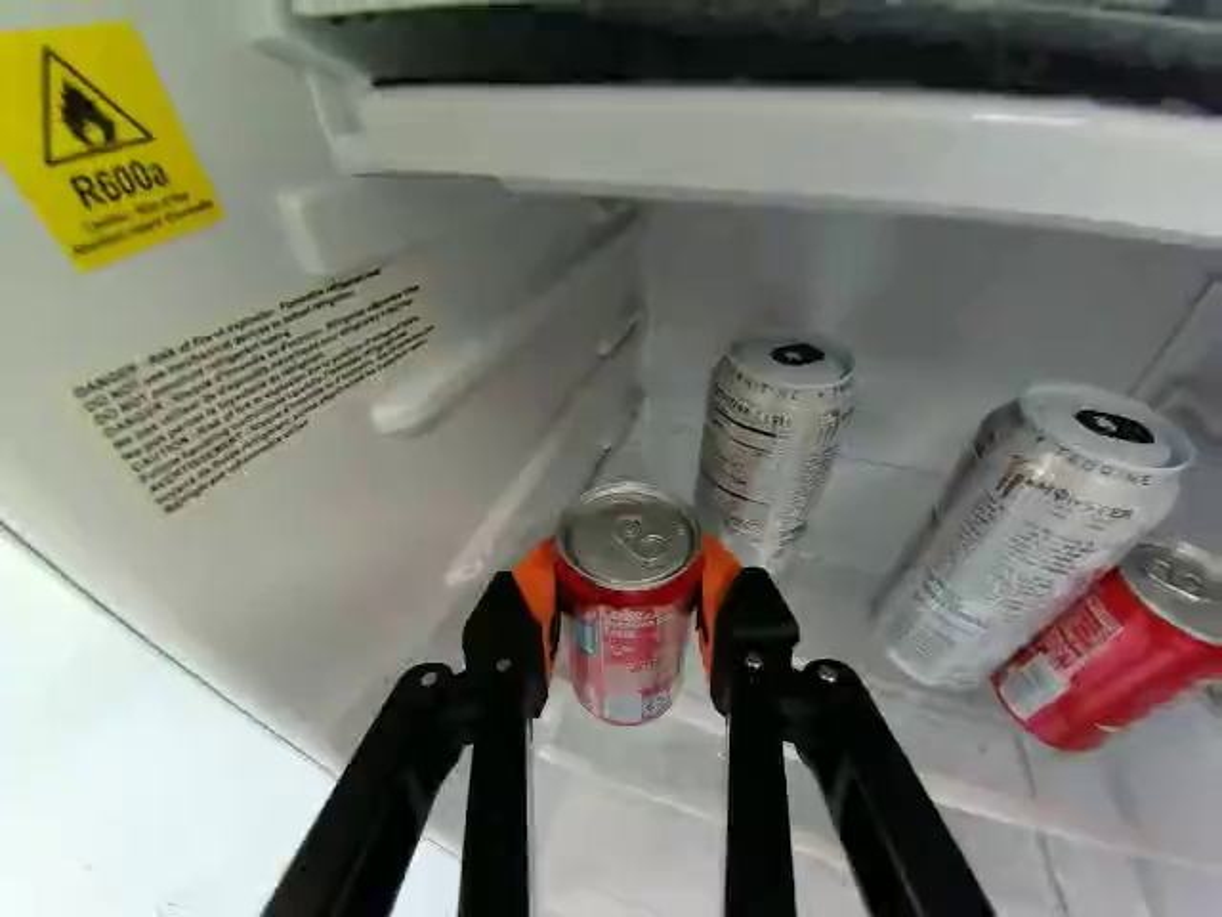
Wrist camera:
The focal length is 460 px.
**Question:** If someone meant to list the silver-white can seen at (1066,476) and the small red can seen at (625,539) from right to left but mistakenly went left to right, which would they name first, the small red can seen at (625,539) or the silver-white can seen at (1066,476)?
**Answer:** The small red can

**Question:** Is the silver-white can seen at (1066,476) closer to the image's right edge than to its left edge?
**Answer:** Yes

